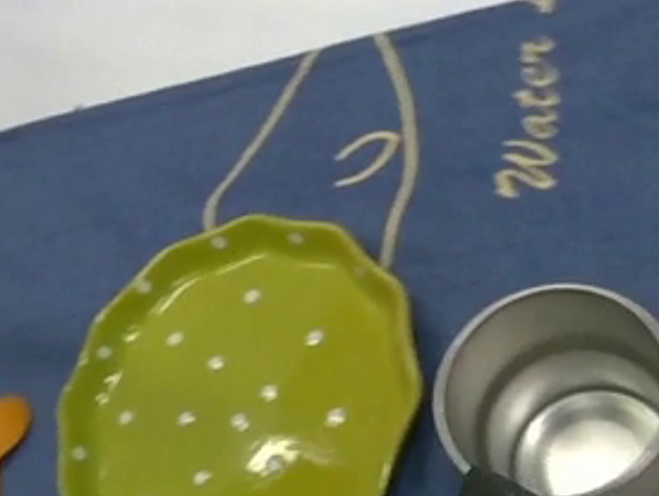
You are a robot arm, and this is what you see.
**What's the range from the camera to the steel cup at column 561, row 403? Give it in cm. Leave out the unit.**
37.0

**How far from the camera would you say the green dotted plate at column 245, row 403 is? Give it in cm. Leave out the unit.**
45.3

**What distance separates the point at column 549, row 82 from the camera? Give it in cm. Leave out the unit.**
47.7

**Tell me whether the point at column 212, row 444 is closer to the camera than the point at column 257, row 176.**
yes

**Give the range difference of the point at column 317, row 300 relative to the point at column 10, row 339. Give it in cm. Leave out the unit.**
-8.1

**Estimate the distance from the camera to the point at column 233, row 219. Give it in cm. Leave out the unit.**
51.8

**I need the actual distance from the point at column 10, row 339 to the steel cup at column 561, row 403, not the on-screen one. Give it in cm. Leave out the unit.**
32.8

